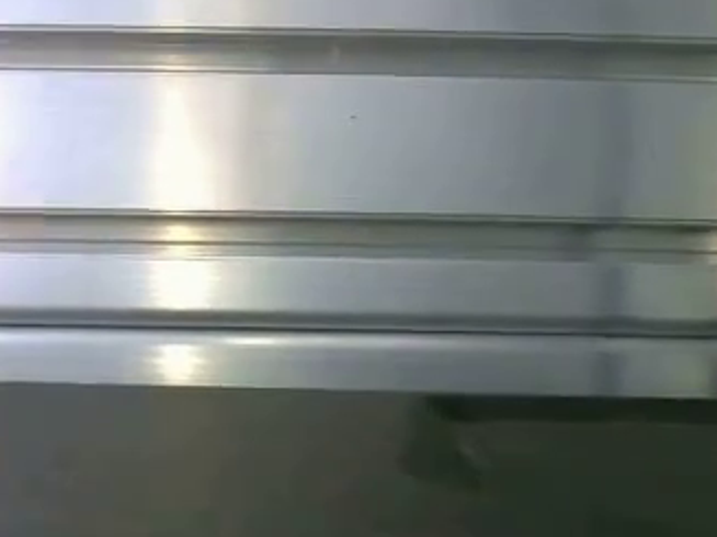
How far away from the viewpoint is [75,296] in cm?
22.0

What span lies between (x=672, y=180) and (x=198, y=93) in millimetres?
112

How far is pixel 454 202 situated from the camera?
20.7cm

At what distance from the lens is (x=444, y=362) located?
21.7cm

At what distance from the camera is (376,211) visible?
0.21 metres

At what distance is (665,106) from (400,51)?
2.46 inches

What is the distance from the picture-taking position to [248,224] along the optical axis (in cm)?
21.4

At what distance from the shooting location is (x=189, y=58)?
0.21 meters

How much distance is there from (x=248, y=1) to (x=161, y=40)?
22 mm

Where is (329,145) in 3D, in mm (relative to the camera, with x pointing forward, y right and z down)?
(209, -6, -28)

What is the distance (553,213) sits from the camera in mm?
206

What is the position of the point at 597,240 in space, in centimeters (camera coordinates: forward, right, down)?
(21.1, 5.9, -0.7)

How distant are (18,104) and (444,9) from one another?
0.10 metres

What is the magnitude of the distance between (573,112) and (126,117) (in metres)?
0.10

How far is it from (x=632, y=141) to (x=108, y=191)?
0.12m

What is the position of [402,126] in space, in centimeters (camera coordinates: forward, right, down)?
(20.7, 1.1, -3.3)

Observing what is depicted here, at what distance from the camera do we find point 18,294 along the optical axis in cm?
22.1

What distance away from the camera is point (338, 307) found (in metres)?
0.22

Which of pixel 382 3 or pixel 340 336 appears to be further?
pixel 340 336
